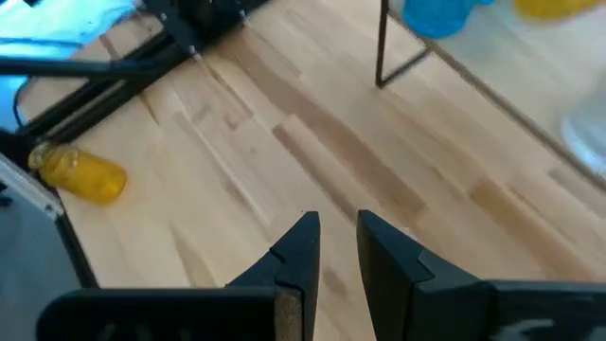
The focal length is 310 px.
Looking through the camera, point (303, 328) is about 0.07 metres away.
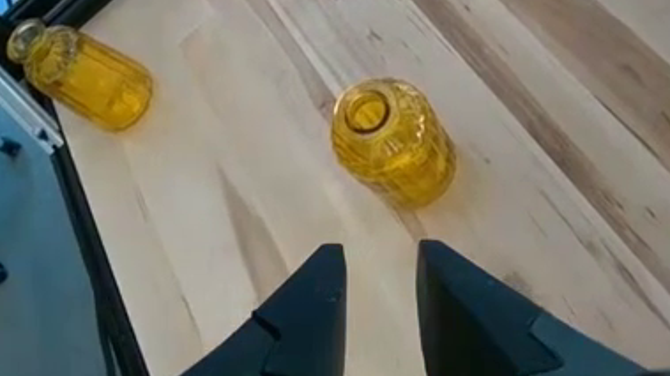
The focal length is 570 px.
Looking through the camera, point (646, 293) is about 0.31 metres away.
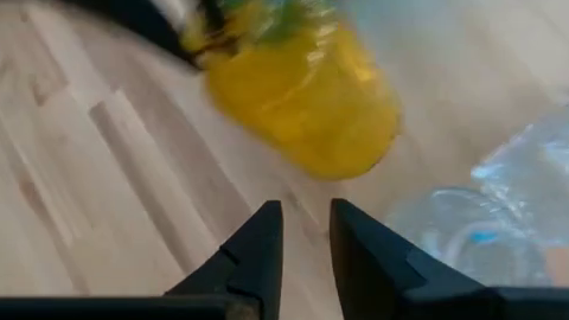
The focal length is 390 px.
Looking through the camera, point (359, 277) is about 0.08 metres away.
